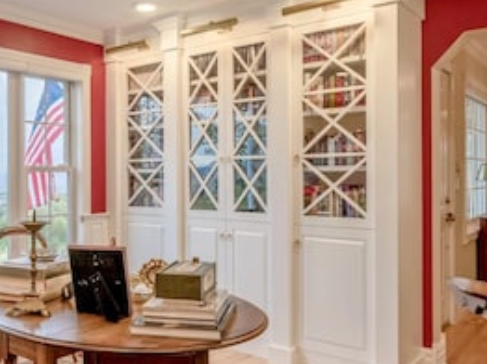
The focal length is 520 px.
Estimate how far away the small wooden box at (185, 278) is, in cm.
162.6
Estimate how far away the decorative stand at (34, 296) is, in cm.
183.4
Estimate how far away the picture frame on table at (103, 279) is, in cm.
173.1
